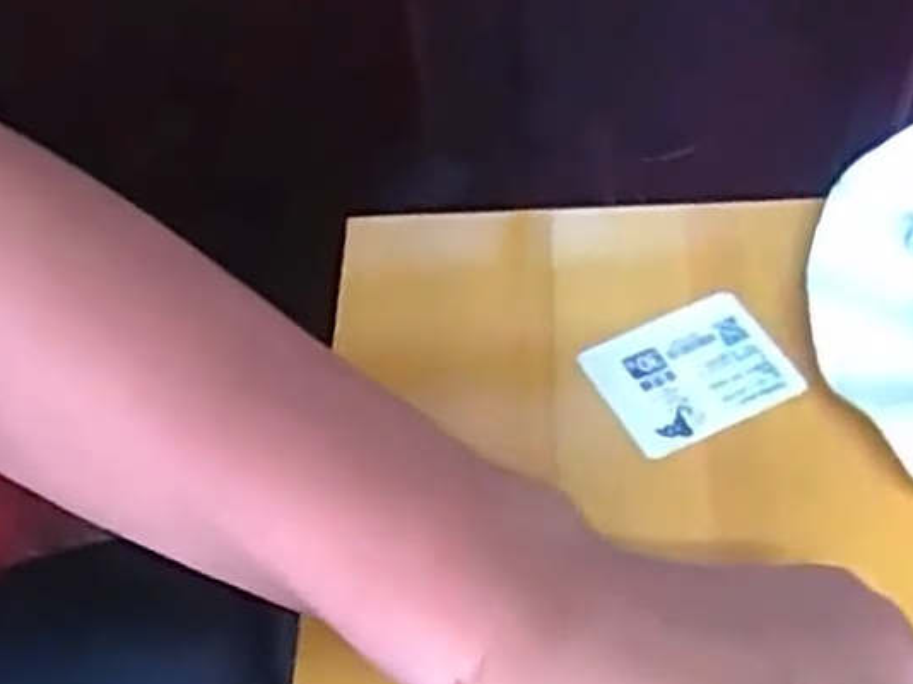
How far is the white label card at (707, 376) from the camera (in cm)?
42.3
